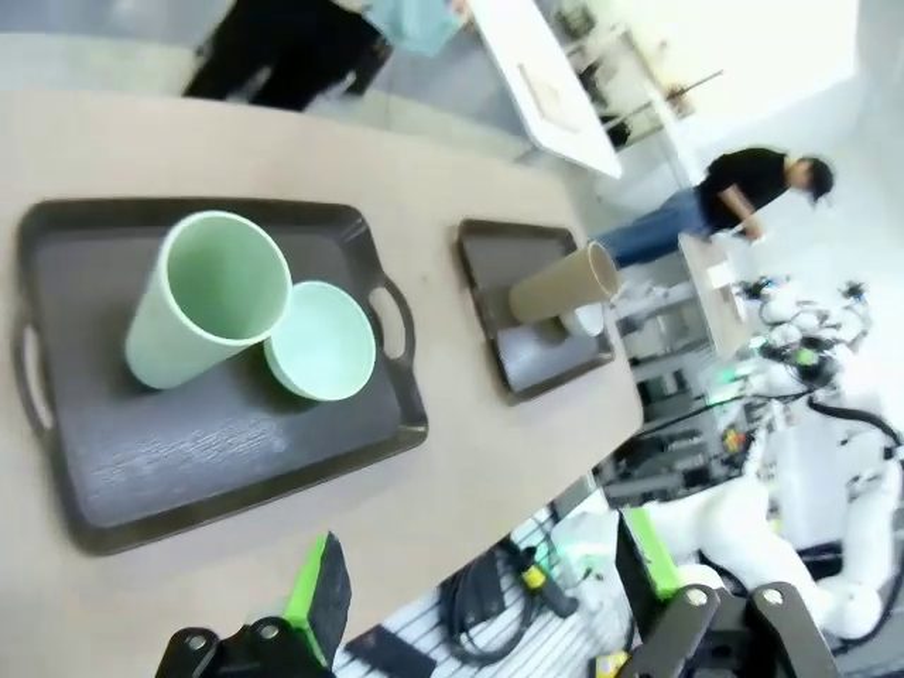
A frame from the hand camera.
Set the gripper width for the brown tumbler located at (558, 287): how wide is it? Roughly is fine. 7cm
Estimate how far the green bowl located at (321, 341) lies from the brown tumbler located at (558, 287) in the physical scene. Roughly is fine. 39cm
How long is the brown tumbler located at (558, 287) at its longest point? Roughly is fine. 17cm
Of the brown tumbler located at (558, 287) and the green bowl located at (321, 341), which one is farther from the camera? the brown tumbler
